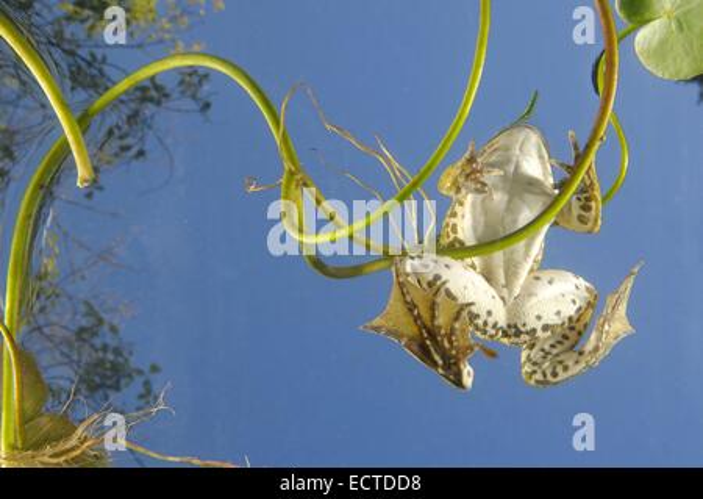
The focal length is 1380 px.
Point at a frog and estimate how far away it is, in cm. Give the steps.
Position in the image: (508, 274)
Edge pixels: (471, 387), (533, 127)
Apparent size = sqrt((533 - 471)**2 + (387 - 127)**2) = 267 px
True size ~ 9.5 cm
Depth = focal length * true size / apparent size = 1380 * 9.5 / 267 = 49.1 cm
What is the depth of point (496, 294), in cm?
48.4
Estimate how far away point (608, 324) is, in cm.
50.0
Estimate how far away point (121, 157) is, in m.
0.52
